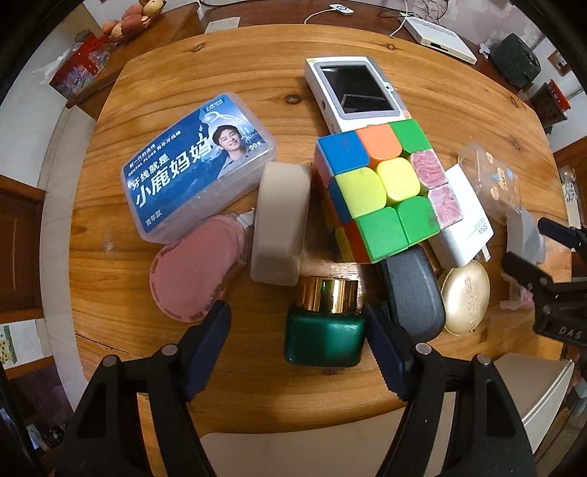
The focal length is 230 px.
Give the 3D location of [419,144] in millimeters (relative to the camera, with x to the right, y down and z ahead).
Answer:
(57, -47, 84)

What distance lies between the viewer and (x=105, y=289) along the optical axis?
127mm

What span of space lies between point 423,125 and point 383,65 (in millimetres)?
74

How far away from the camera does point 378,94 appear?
0.387 ft

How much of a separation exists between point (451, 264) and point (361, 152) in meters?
0.093

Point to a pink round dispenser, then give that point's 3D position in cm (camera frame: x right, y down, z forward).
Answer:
(198, 275), at (-5.3, 1.6, 11.6)

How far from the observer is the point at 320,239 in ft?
0.438

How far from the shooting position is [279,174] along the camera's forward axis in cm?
10.0

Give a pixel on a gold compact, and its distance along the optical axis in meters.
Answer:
[466,297], 0.114 meters

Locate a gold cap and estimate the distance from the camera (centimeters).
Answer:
(329, 295), 10.1 centimeters

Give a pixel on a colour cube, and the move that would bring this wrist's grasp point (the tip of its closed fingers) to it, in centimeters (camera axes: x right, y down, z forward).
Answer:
(381,187), offset (3.4, -5.8, -4.9)

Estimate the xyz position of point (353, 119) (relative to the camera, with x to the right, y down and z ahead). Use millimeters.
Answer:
(35, -75, 115)

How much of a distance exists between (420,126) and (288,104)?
0.107 m

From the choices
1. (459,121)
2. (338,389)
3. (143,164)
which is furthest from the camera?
(459,121)

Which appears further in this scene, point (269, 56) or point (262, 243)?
point (269, 56)

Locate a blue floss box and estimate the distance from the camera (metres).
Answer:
[194, 165], 0.102 metres

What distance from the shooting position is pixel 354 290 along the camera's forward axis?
105mm

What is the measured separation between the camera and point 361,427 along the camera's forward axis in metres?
0.119

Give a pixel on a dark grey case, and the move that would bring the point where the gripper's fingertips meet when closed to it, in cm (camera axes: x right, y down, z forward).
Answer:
(410, 293), offset (6.3, -0.9, -2.1)

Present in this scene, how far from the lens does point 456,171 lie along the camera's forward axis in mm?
112

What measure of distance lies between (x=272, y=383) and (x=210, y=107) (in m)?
0.175

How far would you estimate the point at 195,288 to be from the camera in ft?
0.378

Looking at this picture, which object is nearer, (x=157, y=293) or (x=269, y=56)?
(x=157, y=293)
